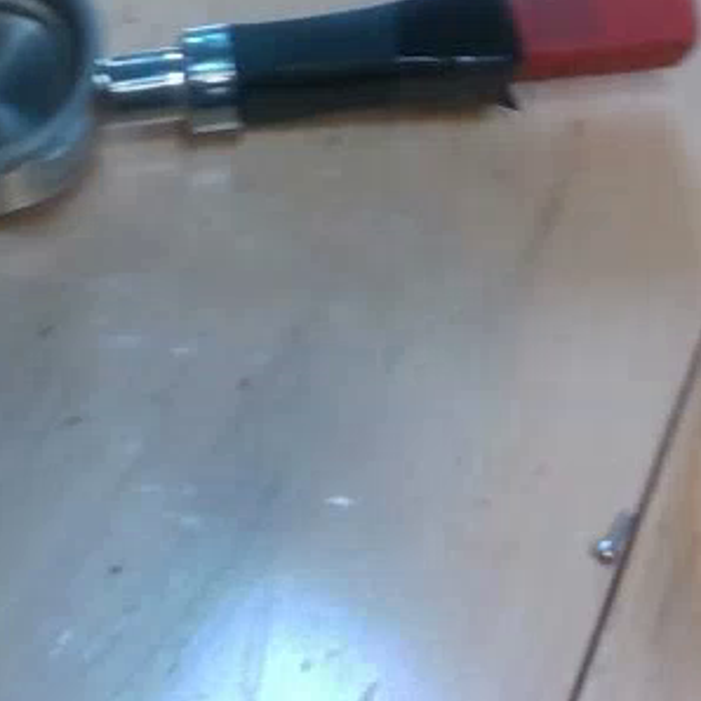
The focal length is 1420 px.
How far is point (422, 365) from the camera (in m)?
0.335
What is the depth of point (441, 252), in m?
0.349
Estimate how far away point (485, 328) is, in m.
0.341
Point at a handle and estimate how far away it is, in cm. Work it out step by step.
Location: (441, 48)
Edge pixels: (234, 64), (515, 39)
Apparent size = √((515 - 234)² + (64 - 39)²) = 282 px
Physical size ≈ 6.8 cm
Distance = focal length · physical size / apparent size = 1420 · 6.8 / 282 = 34.2 cm
